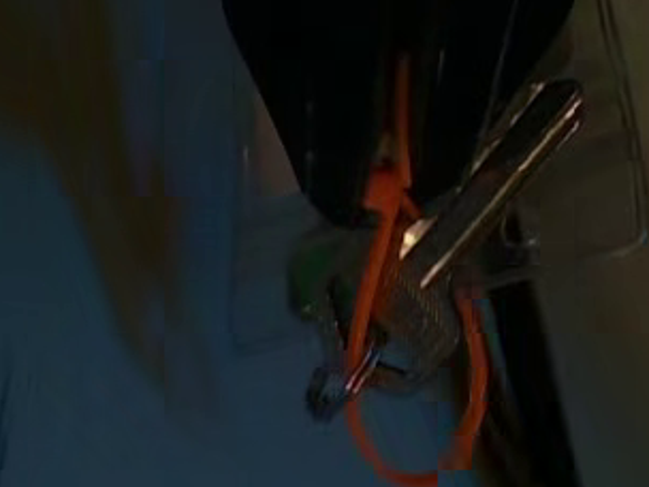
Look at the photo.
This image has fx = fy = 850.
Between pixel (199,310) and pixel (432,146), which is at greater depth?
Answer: Pixel (199,310).
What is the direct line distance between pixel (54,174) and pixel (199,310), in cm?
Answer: 3.1 centimetres.
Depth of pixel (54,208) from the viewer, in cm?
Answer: 11.5 centimetres.
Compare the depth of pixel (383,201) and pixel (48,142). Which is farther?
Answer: Pixel (48,142).
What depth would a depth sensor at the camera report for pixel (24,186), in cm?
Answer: 11.2 centimetres.
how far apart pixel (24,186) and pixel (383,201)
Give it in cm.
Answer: 5.1 centimetres.
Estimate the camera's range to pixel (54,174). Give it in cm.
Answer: 11.7 centimetres.
